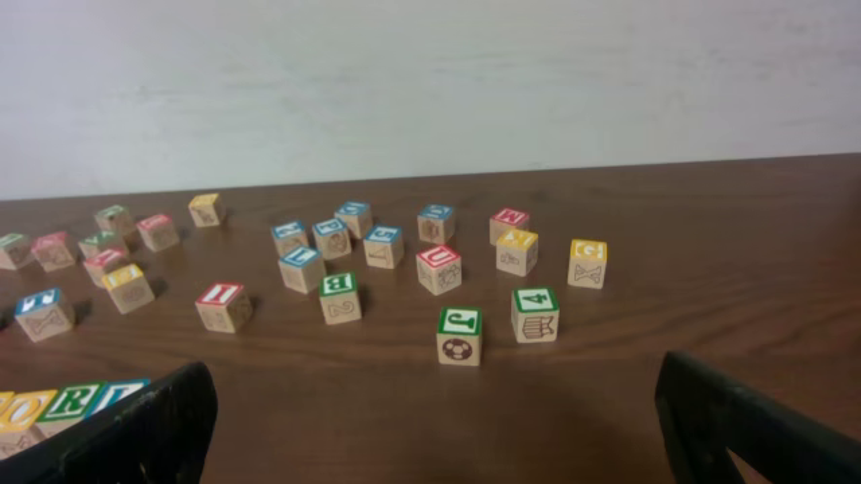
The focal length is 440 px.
The distance from the fingertips to the yellow-faced cube near column 587, row 266 is 31.5 centimetres.
Relative to the end effector, the red-faced cube near column 225, row 311 falls on the left.
Measured along the approach axis, the fingertips are short of the red-faced cube near column 225, row 311 by 22.8 centimetres.
